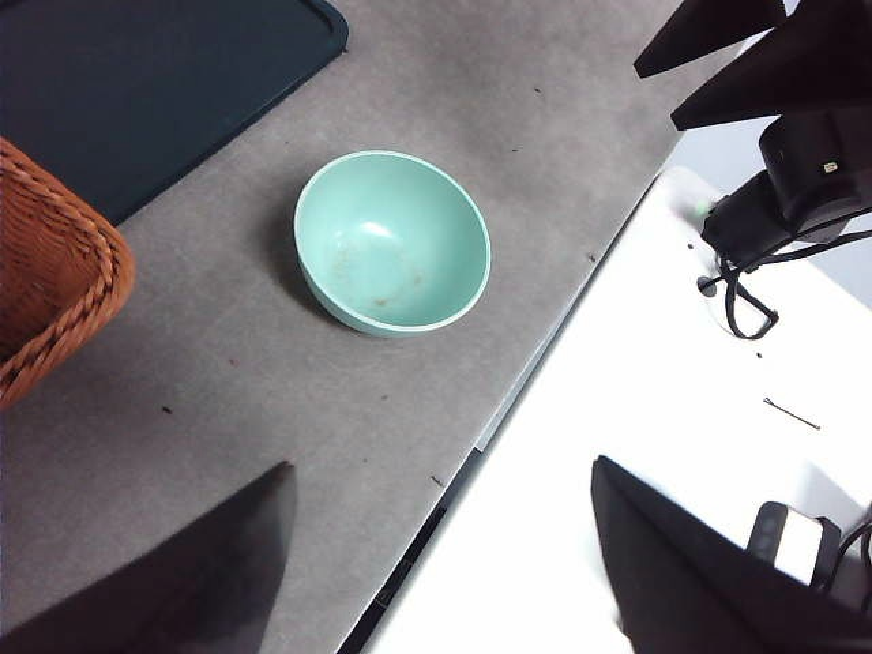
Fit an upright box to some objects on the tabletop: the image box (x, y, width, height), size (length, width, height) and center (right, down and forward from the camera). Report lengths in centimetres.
1. mint green bowl: [294, 151, 196, 186]; [11.9, 11.7, 5.2]; [-3.2, -4.6, 39.3] cm

